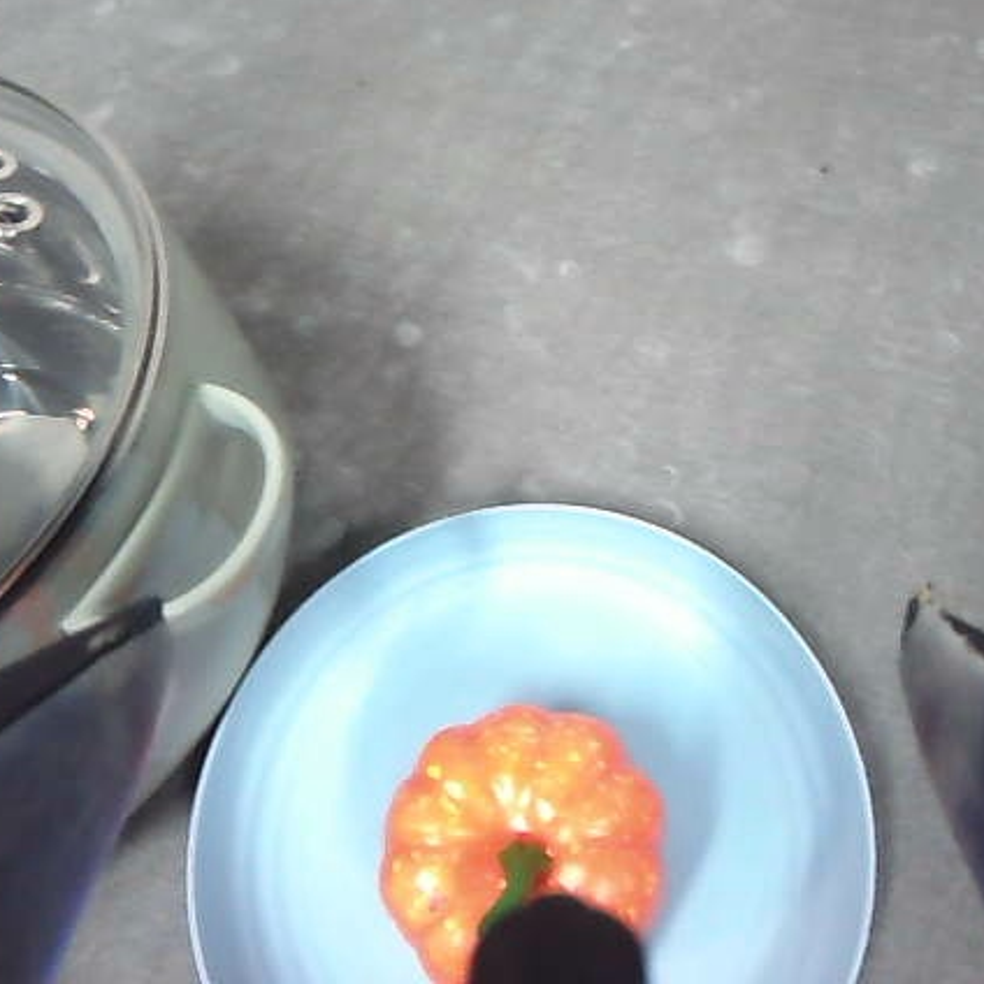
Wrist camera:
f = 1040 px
alignment offset from the gripper axis to the plate at 708,639 (cm):
right 5.6, down 12.0
jaw tips to the plate at 708,639 forward along the gripper's pointing direction (cm):
18.3
